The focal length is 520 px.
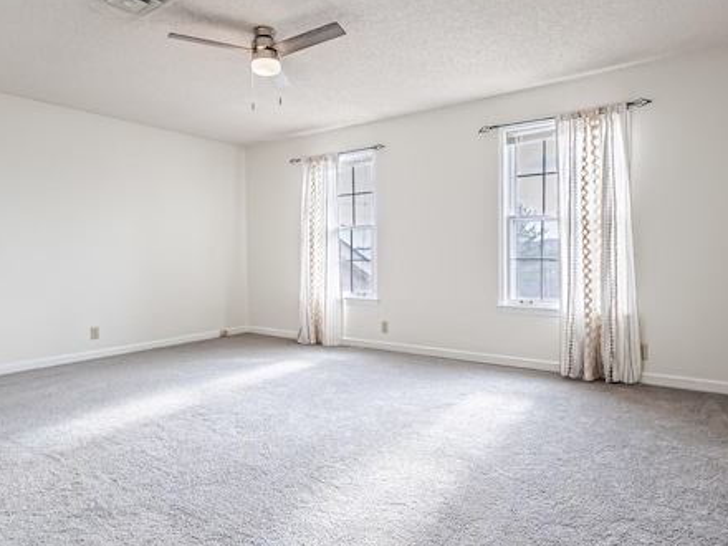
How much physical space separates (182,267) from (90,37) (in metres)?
3.19

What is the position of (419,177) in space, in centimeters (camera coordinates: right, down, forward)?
(57, -99, 532)

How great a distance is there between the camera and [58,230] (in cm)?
508

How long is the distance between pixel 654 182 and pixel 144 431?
4.03 metres

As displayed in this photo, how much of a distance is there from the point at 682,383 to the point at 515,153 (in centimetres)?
235

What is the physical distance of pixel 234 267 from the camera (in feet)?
22.5

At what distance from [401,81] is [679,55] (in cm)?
211

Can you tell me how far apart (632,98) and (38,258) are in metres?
5.44

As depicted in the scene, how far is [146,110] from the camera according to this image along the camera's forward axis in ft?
16.9

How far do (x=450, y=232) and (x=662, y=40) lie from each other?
2.32 metres

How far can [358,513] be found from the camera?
7.09 ft

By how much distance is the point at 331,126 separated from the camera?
586 cm

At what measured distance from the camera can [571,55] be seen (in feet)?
12.5

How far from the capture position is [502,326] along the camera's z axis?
483cm

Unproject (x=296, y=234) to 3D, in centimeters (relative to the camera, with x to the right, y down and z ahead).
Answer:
(-84, -49, 646)

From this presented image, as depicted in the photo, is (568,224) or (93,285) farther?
(93,285)

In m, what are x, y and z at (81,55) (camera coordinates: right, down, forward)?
(-2.08, -1.60, 3.76)

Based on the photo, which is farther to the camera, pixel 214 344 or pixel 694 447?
pixel 214 344

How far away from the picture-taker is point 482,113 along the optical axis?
4.87 meters

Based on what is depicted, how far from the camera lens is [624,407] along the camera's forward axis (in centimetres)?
352

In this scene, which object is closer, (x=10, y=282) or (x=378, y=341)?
(x=10, y=282)

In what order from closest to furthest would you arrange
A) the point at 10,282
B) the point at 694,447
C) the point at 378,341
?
the point at 694,447, the point at 10,282, the point at 378,341

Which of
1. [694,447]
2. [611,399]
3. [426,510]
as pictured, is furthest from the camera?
[611,399]
